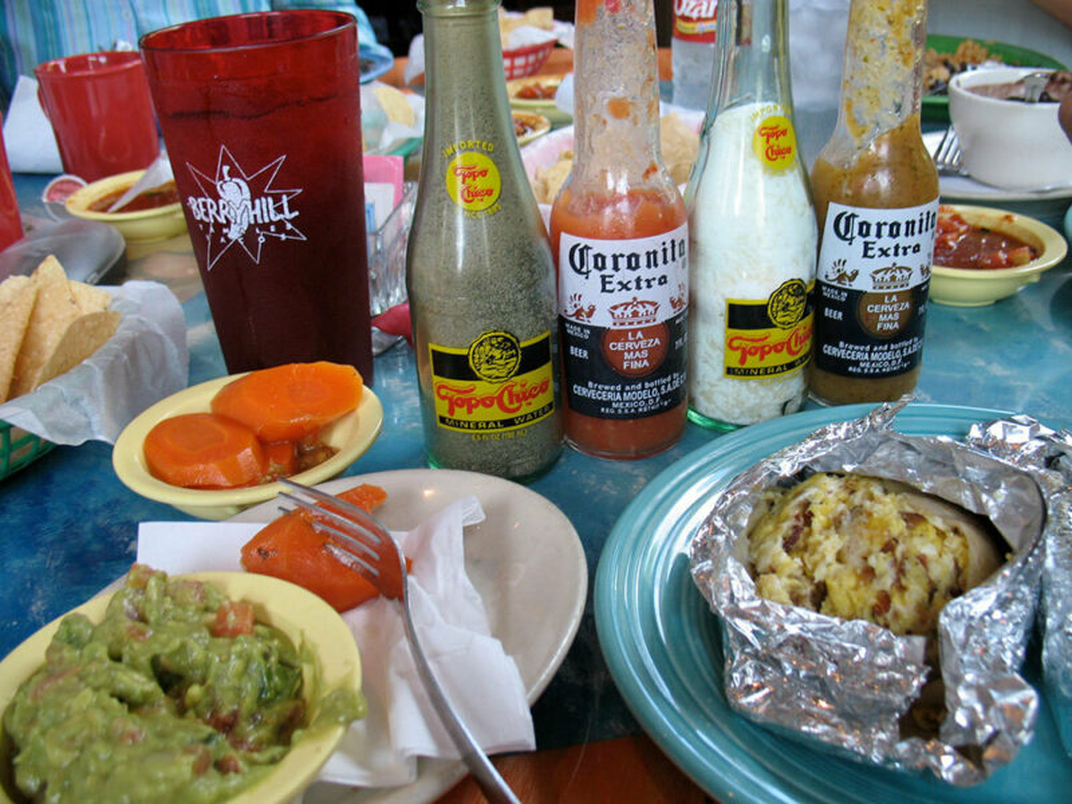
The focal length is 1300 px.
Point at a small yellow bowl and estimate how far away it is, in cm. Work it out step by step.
Location: (243, 497)
Edges: (114, 465), (374, 438)
Apparent size = √((374 − 114)² + (465 − 438)²) = 261 px
Physical size ≈ 10.3 cm
Depth = focal length × physical size ÷ apparent size = 1300 × 10.3 ÷ 261 = 51.3 cm
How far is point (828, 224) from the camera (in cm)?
54.3
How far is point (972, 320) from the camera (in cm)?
66.9
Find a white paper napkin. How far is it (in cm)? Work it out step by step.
Location: (390, 650)
Edges: (141, 524), (535, 741)
Apparent size = √((535 − 141)² + (741 − 524)²) = 450 px
Physical size ≈ 14.6 cm
Depth = focal length × physical size ÷ apparent size = 1300 × 14.6 ÷ 450 = 42.2 cm
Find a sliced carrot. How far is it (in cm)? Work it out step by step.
Location: (311, 555)
Edges: (241, 550), (375, 588)
Apparent size = √((375 − 241)² + (588 − 550)²) = 139 px
Physical size ≈ 4.9 cm
Depth = focal length × physical size ÷ apparent size = 1300 × 4.9 ÷ 139 = 45.8 cm
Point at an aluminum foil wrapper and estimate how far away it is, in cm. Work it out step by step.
Location: (863, 655)
Edges: (759, 465), (1005, 763)
Apparent size = √((1005 − 759)² + (763 − 465)²) = 386 px
Physical size ≈ 11.8 cm
Depth = focal length × physical size ÷ apparent size = 1300 × 11.8 ÷ 386 = 39.7 cm
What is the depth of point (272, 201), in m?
0.548
